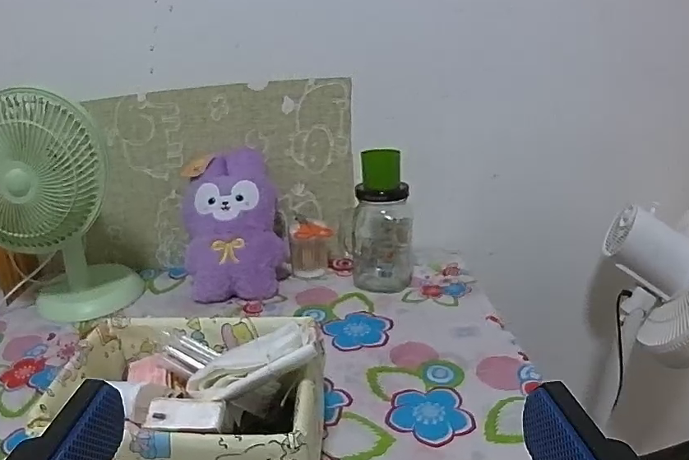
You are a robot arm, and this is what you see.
**Question:** If you crop this photo a little at a time from the bottom edge, which of the purple plush toy or the green lid gets cut off first?
A) the purple plush toy
B) the green lid
**Answer:** A

**Question:** With x counting up from the image's left edge, would assigning the purple plush toy's x to the green lid by mistake give an x that is too large or too small?
A) too small
B) too large
**Answer:** A

**Question:** From the camera's view, the green lid is not on which side of the purple plush toy: left or right?
A) right
B) left
**Answer:** B

**Question:** Suppose the photo is turned upside down. Does the green lid end up nearer the bottom than the purple plush toy?
A) yes
B) no
**Answer:** A

